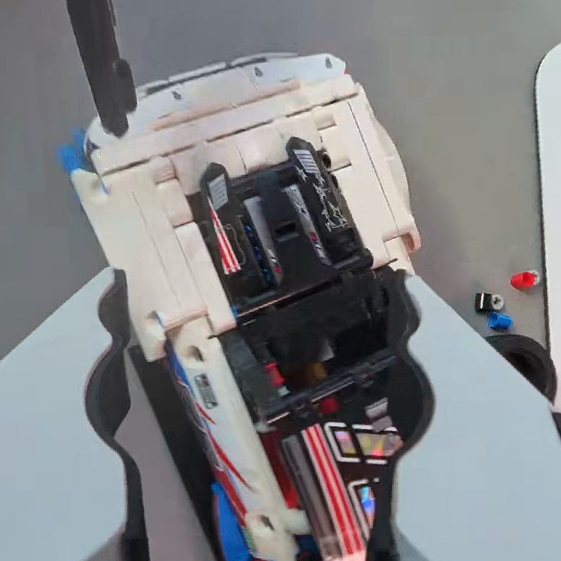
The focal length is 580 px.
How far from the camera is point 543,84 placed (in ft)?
1.030

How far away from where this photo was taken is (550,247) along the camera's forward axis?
0.301 metres

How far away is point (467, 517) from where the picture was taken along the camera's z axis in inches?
2.82

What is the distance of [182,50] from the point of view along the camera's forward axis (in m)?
0.261

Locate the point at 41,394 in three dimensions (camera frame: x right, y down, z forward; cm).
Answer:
(-3.8, 1.9, 9.1)

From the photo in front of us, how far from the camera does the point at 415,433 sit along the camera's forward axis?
9.6 cm

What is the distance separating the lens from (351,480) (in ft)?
0.596

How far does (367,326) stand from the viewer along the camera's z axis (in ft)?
0.708

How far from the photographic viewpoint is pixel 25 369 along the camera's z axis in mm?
96

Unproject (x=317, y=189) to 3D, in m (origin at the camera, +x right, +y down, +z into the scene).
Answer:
(0.013, -0.031, 0.214)

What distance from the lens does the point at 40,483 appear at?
0.075 m
